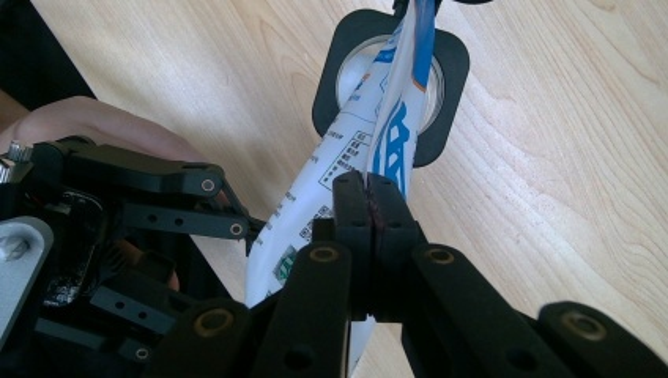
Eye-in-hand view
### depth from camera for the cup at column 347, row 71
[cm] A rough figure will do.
18 cm

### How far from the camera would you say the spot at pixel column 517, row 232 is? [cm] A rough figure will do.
27 cm

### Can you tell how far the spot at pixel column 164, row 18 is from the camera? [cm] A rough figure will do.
26 cm

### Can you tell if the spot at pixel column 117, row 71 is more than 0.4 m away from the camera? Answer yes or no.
No

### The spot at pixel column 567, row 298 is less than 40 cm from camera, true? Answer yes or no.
Yes

